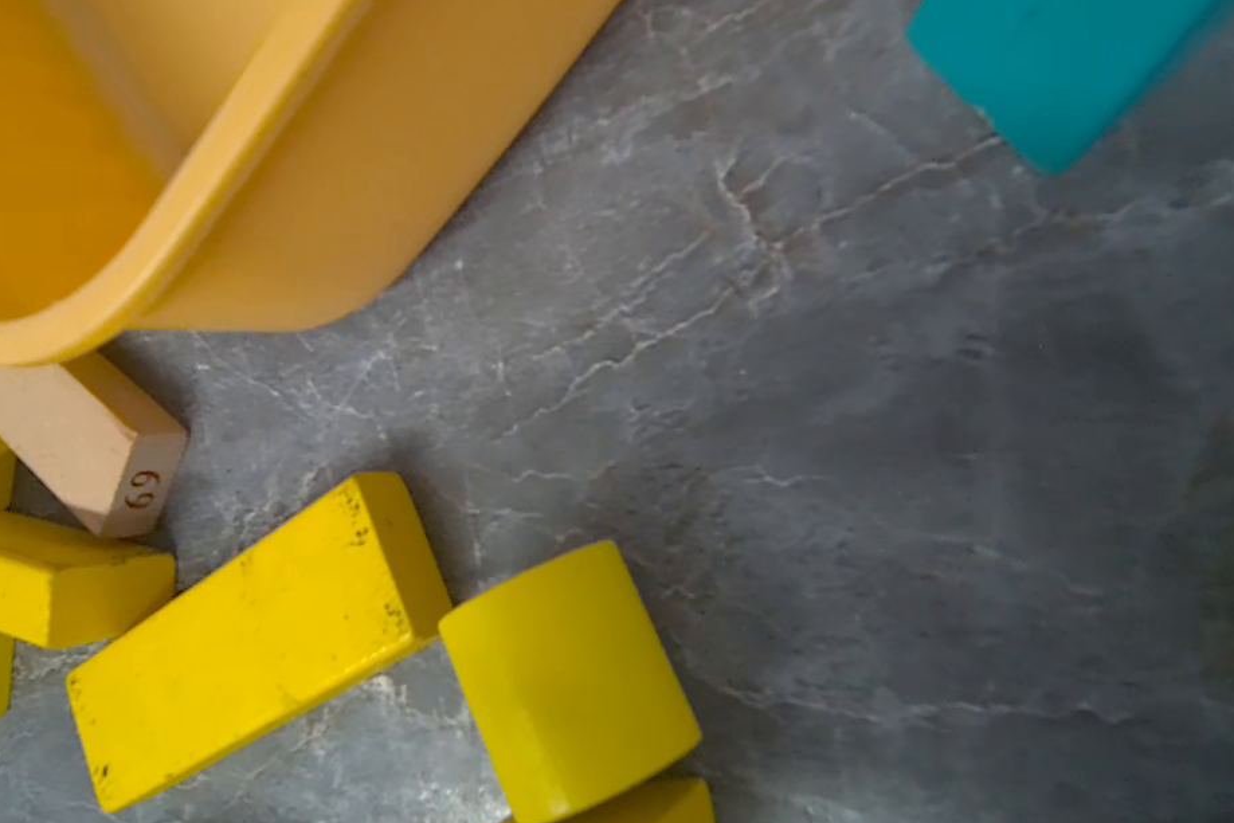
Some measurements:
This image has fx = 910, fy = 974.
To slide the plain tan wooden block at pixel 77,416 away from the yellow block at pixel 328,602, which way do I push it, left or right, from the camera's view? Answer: Left
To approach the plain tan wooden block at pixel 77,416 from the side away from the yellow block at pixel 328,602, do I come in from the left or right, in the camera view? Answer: Left
